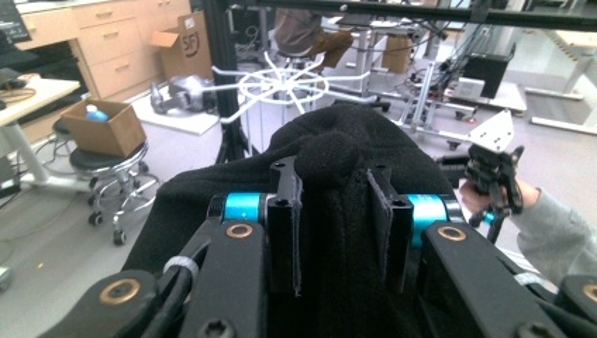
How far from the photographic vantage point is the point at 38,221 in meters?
1.556

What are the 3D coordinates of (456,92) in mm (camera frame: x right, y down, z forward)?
(1414, -688, 2719)

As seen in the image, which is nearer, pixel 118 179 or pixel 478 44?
pixel 118 179

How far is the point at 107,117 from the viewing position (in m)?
1.287

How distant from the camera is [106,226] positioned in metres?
1.535

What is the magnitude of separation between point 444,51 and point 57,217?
3586 mm

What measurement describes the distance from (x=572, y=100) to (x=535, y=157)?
128.0cm

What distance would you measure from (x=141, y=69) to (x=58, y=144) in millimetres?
1030

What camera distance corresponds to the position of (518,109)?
256.9cm

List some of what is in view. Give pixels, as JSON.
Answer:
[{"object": "cap", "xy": [338, 211]}]

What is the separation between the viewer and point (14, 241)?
4.763 feet

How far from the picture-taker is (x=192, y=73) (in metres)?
2.890

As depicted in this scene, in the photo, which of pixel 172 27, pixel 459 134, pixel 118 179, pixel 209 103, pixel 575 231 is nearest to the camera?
pixel 575 231

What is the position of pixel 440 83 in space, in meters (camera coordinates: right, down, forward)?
(1.344, -0.812, 2.895)

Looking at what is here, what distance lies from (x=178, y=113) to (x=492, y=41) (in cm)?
277.2

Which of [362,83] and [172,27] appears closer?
[362,83]

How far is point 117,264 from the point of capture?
4.455 feet

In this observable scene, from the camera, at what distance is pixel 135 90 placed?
2829mm
